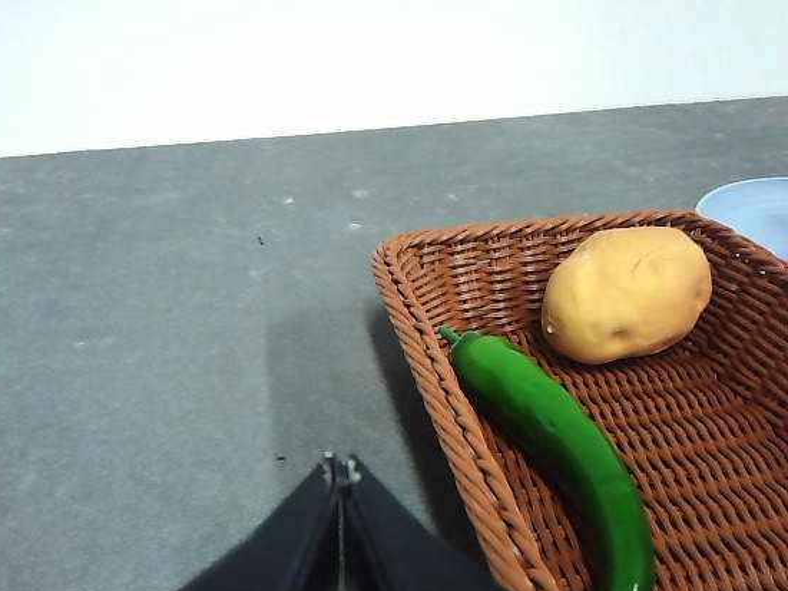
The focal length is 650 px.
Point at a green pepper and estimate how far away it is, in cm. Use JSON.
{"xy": [525, 402], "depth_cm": 27.2}
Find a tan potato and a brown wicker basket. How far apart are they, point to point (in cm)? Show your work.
Tan potato: pixel (631, 293), depth ≈ 29.9 cm
Brown wicker basket: pixel (694, 415), depth ≈ 30.1 cm
Gap across the image ≈ 6.3 cm
Depth gap = 30.1 − 29.9 = 0.2 cm
Straight-line distance = √(gap across the image² + depth gap²) = √(6.3² + 0.2²) = 6.3 cm
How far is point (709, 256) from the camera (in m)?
0.349
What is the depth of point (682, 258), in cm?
31.1
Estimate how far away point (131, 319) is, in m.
0.415
